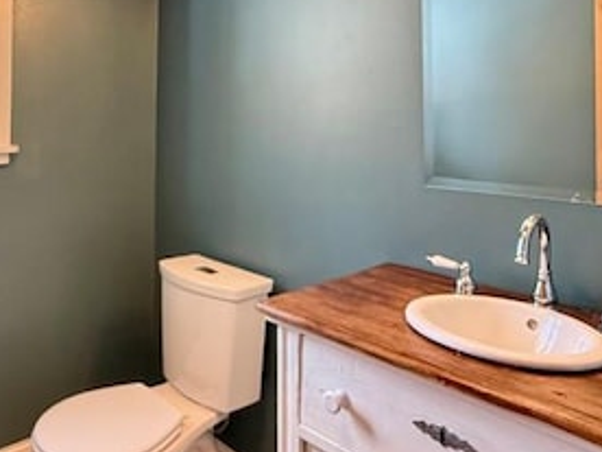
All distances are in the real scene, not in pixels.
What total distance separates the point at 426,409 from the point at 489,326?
32 centimetres

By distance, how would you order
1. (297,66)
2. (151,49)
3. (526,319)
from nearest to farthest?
(526,319), (297,66), (151,49)

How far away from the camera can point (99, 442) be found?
1554 mm

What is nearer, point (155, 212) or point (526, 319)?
point (526, 319)

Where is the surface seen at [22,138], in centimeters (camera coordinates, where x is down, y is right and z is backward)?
(-29, -95, -182)

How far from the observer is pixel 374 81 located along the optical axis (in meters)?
1.60

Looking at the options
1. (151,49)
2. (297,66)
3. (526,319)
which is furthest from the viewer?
(151,49)

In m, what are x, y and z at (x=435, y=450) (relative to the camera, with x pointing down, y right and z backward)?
(0.35, 0.20, -1.11)

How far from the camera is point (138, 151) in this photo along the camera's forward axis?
86.4 inches

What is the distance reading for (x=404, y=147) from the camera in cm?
157

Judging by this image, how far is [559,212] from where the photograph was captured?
1.37 meters

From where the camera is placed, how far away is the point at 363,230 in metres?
1.69

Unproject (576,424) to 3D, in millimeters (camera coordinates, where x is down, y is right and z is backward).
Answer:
(241, 342, -915)

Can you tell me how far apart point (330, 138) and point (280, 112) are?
0.21m

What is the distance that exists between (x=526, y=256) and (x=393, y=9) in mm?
676

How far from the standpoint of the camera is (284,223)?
1.87m

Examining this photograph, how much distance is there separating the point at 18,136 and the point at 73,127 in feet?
0.69

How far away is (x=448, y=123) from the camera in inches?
58.8

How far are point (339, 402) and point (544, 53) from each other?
2.81 feet

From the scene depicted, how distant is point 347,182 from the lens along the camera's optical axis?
170 centimetres

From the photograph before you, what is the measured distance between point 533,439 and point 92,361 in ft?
5.35

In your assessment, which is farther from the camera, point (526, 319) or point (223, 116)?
point (223, 116)

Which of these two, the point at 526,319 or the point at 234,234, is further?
the point at 234,234
